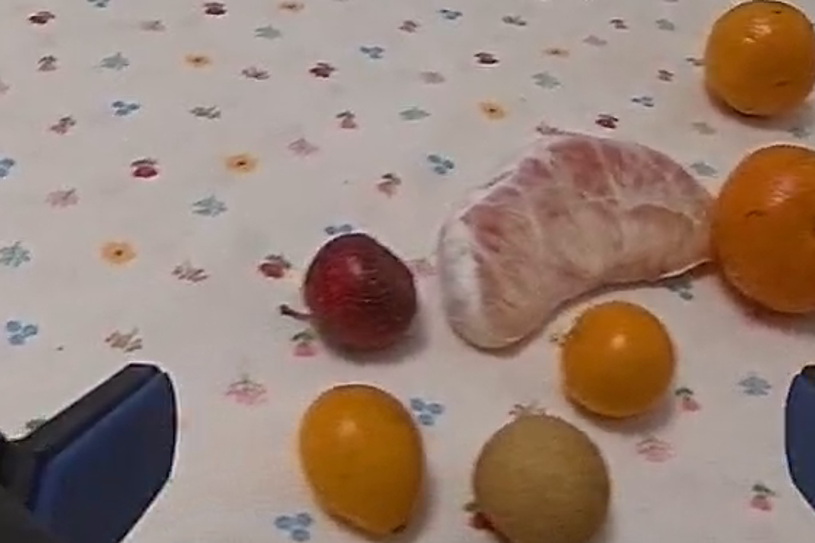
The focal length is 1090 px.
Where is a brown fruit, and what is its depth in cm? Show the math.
Location: (539, 484)
Edge pixels: (499, 540), (592, 441)
Apparent span = √((592 − 499)² + (540 − 441)²) = 136 px
Physical span ≈ 2.6 cm
Distance from the camera = focal length × physical span / apparent span = 1090 × 2.6 / 136 = 20.8 cm
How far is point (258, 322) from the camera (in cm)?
23.5
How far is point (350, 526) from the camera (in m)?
0.198
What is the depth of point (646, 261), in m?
0.272
